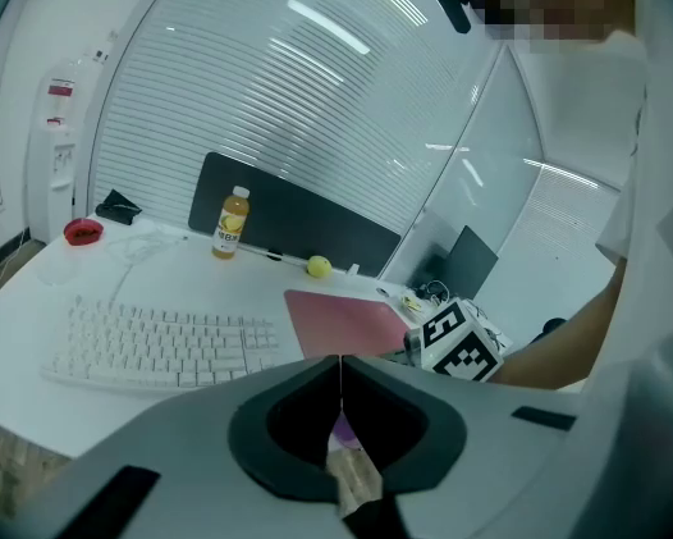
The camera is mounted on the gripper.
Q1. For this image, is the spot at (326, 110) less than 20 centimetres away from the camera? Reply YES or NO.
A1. NO

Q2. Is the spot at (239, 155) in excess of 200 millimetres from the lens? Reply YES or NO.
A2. YES

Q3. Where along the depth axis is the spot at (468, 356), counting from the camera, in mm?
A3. Looks like 150 millimetres.

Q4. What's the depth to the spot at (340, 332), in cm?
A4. Its depth is about 47.7 centimetres.

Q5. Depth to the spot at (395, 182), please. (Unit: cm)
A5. Maybe 72.1 centimetres.

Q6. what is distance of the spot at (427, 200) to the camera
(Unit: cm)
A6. 82.5 centimetres, roughly.

